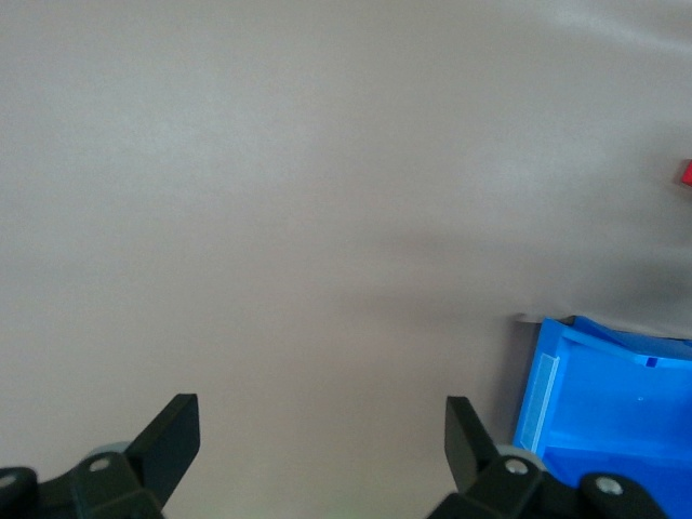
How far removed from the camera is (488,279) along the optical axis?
617 millimetres

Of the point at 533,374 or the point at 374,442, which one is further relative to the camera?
the point at 374,442

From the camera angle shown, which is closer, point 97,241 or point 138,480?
point 138,480

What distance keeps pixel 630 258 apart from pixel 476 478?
2.096 ft

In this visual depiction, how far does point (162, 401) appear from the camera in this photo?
63.6 cm

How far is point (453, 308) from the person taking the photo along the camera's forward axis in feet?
2.047

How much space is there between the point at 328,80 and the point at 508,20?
251 millimetres

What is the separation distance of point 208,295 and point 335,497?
0.388 m

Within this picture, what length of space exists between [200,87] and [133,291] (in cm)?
30.0

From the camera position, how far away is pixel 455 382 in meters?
0.646

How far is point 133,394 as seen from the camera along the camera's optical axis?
0.631 m

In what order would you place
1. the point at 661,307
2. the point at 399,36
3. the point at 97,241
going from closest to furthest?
the point at 399,36 → the point at 97,241 → the point at 661,307

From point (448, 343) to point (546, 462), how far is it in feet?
0.812

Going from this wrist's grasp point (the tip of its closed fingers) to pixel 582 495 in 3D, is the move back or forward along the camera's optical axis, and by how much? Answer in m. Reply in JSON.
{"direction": "back", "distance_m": 0.068}

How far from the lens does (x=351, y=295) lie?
2.017 feet

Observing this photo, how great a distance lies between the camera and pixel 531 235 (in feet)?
1.990

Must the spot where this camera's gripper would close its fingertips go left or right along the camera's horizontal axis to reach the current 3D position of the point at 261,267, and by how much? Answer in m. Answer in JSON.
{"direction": "left", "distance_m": 0.116}

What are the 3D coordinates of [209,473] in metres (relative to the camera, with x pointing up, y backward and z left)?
(-0.332, -0.661, 0.223)

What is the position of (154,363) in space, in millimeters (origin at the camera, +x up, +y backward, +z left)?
(-149, -623, 292)

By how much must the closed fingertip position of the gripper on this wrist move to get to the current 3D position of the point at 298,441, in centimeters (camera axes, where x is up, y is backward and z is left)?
(-21.7, -49.1, 6.9)

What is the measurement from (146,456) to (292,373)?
1.746 feet

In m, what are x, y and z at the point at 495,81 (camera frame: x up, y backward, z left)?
(0.247, -0.564, -0.198)

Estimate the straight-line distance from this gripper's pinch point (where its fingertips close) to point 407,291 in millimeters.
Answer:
463

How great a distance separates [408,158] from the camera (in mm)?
580

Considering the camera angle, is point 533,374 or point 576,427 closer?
point 533,374

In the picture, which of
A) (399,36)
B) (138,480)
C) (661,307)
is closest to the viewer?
(138,480)

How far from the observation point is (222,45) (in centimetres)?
53.9
